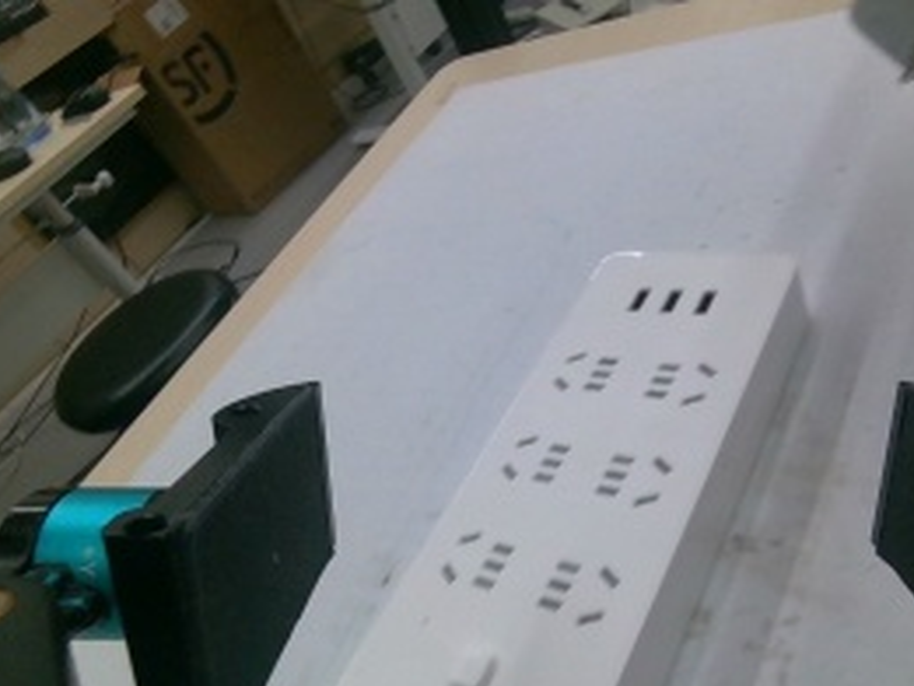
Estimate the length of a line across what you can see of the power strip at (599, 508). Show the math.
Physical size ~ 8.8 cm
Edges: (489, 449), (708, 566)
Apparent size = sqrt((708 - 489)**2 + (566 - 449)**2) = 248 px
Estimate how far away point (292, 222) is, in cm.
230.5
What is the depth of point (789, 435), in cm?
26.9
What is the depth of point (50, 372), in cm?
218.5
